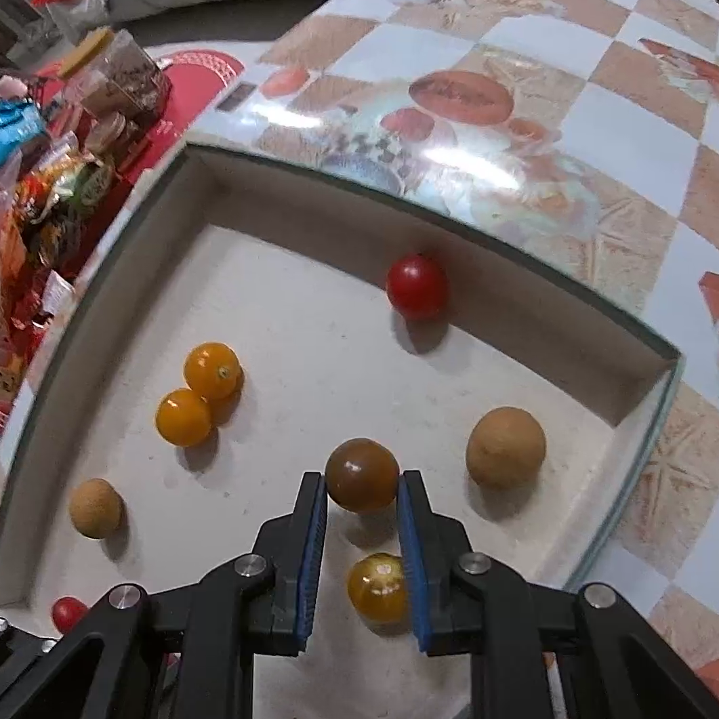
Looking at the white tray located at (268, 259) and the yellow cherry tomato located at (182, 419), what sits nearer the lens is the yellow cherry tomato.
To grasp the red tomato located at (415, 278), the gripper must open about 20 mm.
